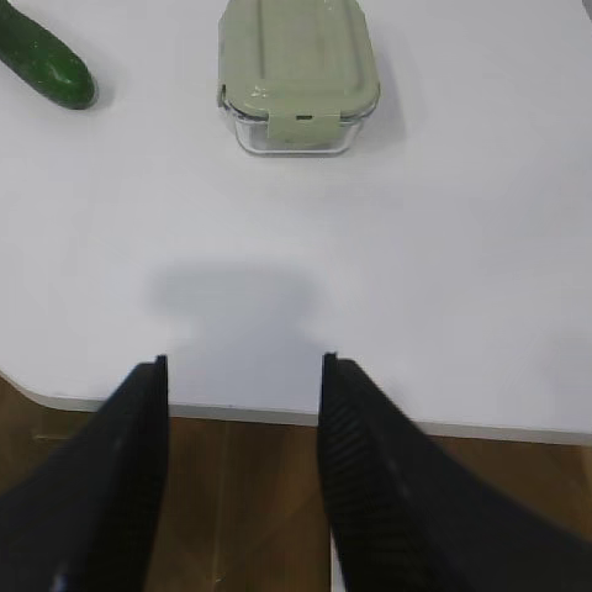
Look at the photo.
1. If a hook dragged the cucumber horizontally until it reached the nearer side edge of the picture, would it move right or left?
Left.
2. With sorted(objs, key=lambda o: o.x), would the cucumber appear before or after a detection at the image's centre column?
Before.
